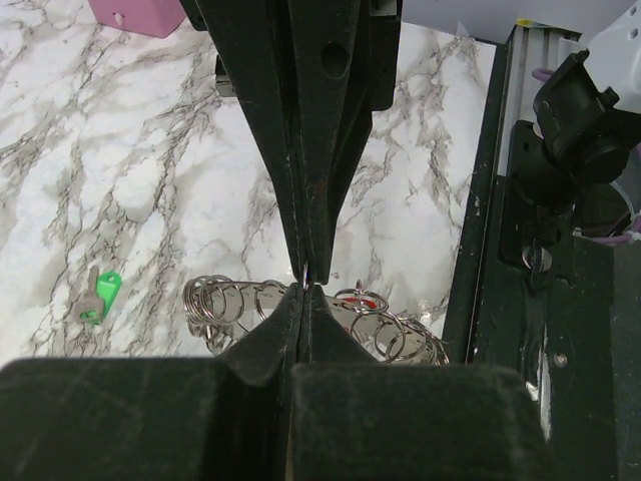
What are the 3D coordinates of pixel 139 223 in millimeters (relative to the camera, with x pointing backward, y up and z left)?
(-384, 21, 181)

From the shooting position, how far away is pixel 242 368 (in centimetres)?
7.3

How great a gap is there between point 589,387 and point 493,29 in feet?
1.704

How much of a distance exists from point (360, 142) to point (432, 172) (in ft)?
0.952

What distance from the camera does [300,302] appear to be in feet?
0.406

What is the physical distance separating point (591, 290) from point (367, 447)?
435 millimetres

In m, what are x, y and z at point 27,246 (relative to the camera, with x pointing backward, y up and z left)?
(-0.366, -0.001, 0.279)

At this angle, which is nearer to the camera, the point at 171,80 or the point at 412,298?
the point at 412,298

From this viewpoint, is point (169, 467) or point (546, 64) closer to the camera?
point (169, 467)

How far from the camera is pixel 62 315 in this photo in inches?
13.31

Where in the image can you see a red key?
[366, 302]

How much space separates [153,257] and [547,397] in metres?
0.371

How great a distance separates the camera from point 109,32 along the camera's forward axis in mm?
515

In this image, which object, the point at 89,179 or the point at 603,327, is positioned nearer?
the point at 603,327

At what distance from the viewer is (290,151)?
0.420ft

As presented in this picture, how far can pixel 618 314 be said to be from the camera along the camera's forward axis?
0.369 metres

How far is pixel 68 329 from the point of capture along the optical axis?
33.3cm

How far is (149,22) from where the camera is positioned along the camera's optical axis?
1.639 feet
